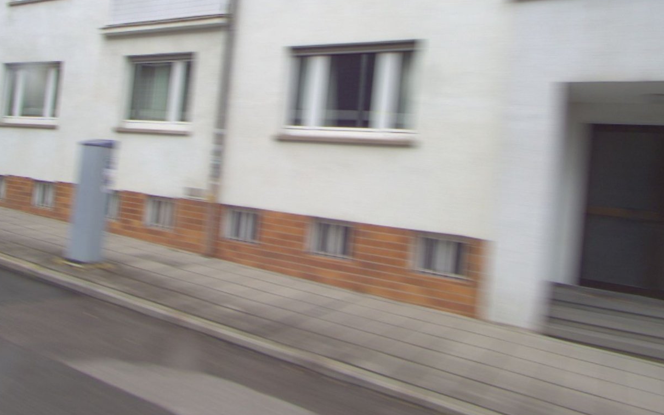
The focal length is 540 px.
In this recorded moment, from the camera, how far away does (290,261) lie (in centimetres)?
834

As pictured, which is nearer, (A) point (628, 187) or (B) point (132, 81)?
(A) point (628, 187)

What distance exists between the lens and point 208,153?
30.0 ft

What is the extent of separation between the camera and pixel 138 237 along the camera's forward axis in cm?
981

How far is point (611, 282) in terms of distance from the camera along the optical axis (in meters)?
7.59

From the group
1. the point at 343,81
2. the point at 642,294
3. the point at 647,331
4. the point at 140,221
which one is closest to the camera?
the point at 647,331

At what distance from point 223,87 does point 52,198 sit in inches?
198

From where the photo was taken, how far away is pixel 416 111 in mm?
7489

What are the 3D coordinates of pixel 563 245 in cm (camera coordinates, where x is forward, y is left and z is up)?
(767, -313, -50)

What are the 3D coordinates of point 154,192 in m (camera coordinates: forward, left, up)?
(9.72, 3.27, 0.27)

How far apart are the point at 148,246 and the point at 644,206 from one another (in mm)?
7635

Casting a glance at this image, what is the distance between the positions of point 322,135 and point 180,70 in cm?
324

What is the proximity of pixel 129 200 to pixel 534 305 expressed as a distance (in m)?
7.15

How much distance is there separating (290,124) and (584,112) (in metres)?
4.24

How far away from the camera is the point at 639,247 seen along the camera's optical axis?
7.43 metres

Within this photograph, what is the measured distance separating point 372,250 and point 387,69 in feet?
8.27

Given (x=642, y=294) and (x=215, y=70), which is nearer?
(x=642, y=294)

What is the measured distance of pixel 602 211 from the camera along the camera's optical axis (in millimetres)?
7603

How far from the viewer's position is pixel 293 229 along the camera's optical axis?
8331 millimetres

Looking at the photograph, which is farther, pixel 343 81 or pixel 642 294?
pixel 343 81

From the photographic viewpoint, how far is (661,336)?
6.37 metres

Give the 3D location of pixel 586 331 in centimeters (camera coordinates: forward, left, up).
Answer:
(659, -295, -139)

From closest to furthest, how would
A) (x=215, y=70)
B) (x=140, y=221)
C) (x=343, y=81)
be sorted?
1. (x=215, y=70)
2. (x=140, y=221)
3. (x=343, y=81)
